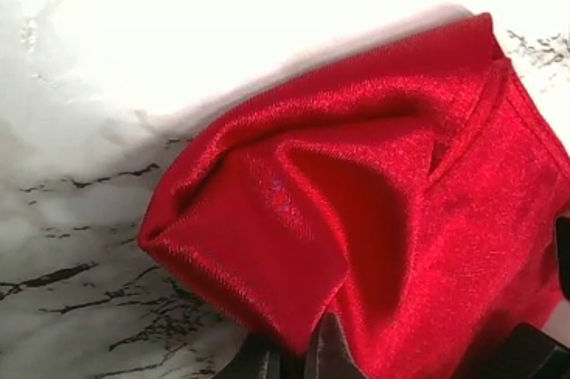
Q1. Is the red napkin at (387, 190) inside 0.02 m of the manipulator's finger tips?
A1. No

